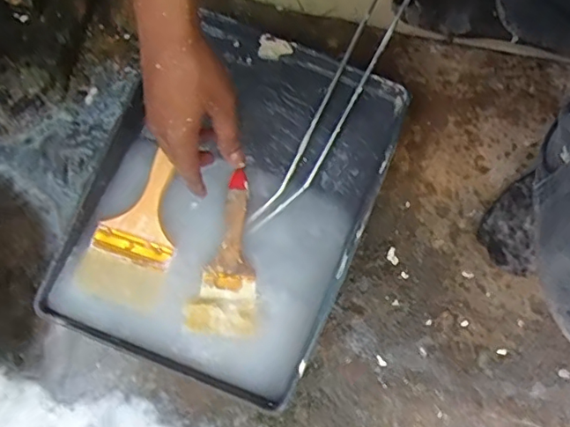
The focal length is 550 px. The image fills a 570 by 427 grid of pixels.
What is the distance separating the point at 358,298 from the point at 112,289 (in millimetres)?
265

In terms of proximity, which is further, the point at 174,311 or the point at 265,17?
the point at 265,17

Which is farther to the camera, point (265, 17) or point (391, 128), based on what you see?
point (265, 17)

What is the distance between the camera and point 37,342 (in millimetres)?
658

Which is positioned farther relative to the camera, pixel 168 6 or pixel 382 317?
pixel 382 317

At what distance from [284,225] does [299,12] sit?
270 mm

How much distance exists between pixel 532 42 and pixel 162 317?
511mm

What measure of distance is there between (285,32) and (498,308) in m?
0.397

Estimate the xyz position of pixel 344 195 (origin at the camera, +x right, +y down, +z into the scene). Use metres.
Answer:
(0.064, -0.020, 0.592)

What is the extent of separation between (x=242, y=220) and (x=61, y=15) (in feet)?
1.095

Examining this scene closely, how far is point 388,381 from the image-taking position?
1.999 ft

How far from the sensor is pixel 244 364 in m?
0.560

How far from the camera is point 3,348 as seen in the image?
662mm

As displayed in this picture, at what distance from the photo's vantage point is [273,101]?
598mm

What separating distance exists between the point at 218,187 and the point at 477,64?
33.7cm

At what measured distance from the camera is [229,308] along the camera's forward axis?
0.571 meters

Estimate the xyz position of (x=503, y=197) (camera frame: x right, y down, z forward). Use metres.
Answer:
(0.238, -0.017, 0.594)

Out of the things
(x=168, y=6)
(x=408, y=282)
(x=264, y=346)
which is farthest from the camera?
(x=408, y=282)

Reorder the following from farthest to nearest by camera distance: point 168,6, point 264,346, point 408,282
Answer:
point 408,282 → point 264,346 → point 168,6

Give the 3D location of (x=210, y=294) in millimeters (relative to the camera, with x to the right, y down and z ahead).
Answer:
(-77, 84, 578)

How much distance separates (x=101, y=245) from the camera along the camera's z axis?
1.941ft

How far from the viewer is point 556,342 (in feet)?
1.986

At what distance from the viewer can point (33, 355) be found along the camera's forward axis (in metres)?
0.657
